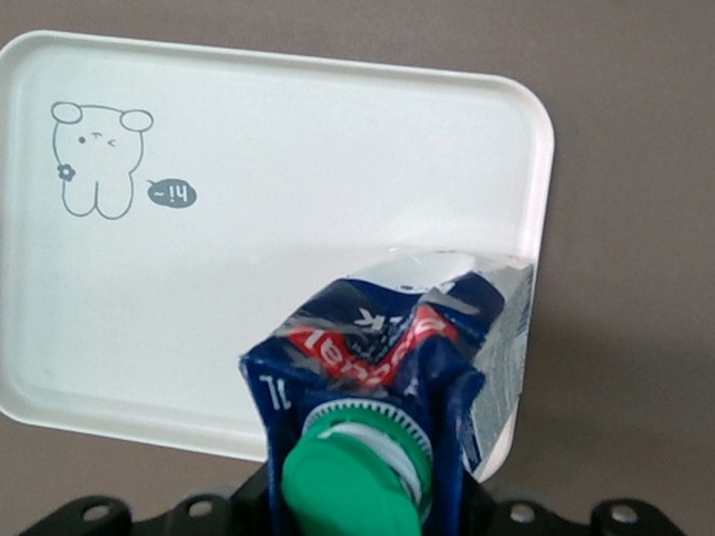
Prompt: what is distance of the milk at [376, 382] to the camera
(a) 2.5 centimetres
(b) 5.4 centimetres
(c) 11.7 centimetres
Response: (c) 11.7 centimetres

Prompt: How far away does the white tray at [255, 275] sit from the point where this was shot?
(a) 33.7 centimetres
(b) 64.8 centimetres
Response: (a) 33.7 centimetres

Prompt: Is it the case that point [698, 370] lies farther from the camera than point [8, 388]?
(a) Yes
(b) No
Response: (b) No

